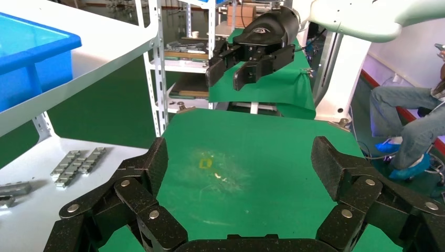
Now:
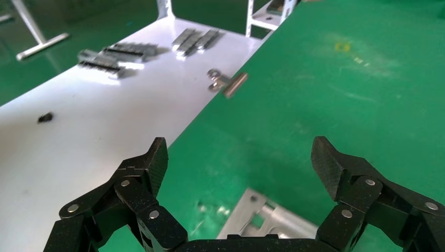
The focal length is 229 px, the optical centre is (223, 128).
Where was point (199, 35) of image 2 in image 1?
[83, 156]
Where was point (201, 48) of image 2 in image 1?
[85, 172]
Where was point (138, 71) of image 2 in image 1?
[0, 222]
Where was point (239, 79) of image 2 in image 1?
hidden
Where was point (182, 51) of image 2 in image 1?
[62, 182]
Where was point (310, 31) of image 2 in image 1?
[180, 150]
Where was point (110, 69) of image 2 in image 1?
out of view
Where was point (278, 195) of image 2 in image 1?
out of view
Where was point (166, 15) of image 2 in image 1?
[49, 135]
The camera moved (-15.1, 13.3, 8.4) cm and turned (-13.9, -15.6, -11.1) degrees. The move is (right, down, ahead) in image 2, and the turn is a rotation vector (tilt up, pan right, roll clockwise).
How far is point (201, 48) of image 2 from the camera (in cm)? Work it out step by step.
Same point in image 1: (85, 172)
Lens distortion: small
Corrected for the turn = (85, 172) rotated by (13.9, 15.6, 11.1) degrees = (160, 96)
Disparity in y = 96 - 48 = 48 px
Pixels from centre = 96 - 128 = -32 px
Depth = (focal length * move down - pixels from centre * move ahead) / disparity = (229 * 13.3 - (-32) * 8.4) / 48 = (3045.7 - (-268.8)) / 48 = 3314.5 / 48 = 69.1 cm
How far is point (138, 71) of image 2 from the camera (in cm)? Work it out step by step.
Same point in image 1: (0, 222)
Lens distortion: small
Corrected for the turn = (0, 222) rotated by (13.9, 15.6, 11.1) degrees = (98, 122)
Disparity in y = 122 - 71 = 51 px
Pixels from centre = 122 - 128 = -6 px
Depth = (focal length * move down - pixels from centre * move ahead) / disparity = (229 * 13.3 - (-6) * 8.4) / 51 = (3045.7 - (-50.4)) / 51 = 3096.1 / 51 = 60.7 cm
